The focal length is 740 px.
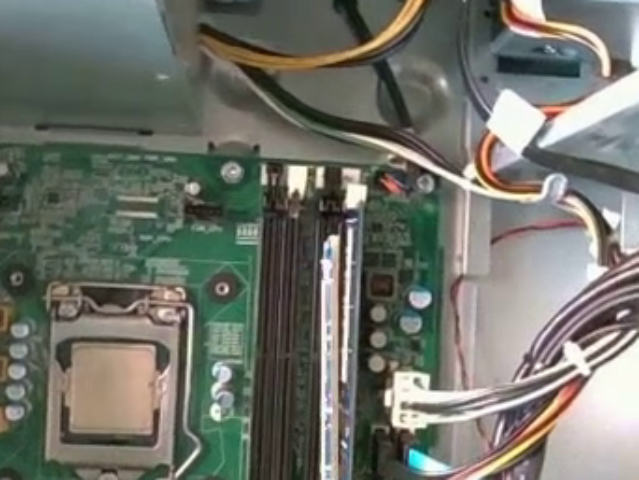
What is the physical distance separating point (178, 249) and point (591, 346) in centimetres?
14.6

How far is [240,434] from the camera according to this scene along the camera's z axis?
27.0 centimetres

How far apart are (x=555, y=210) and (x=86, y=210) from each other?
183 mm

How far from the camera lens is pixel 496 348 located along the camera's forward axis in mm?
298

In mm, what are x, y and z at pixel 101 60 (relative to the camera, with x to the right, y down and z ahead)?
(-58, -48, 198)

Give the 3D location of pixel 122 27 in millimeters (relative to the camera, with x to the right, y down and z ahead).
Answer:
(-46, -49, 171)

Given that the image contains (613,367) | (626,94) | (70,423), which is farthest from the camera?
(613,367)

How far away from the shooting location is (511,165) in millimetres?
250

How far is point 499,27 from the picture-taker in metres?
0.284

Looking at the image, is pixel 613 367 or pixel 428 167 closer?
pixel 428 167

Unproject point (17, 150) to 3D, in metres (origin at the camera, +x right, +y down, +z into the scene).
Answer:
(-0.112, -0.033, 0.271)

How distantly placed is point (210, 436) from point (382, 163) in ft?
0.397

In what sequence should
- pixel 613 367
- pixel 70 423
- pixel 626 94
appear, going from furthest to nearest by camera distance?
pixel 613 367 → pixel 70 423 → pixel 626 94

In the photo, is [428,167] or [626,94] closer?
[626,94]

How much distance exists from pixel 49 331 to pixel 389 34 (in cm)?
15.7

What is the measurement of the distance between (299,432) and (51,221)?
0.120 meters

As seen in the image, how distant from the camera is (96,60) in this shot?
0.651 ft

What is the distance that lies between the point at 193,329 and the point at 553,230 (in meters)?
0.149

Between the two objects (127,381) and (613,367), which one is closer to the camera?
(127,381)

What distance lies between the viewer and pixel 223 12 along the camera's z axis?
29.2cm

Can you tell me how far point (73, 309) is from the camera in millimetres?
264

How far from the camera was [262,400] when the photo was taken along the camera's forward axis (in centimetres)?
26.6

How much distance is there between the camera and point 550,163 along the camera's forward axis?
223mm
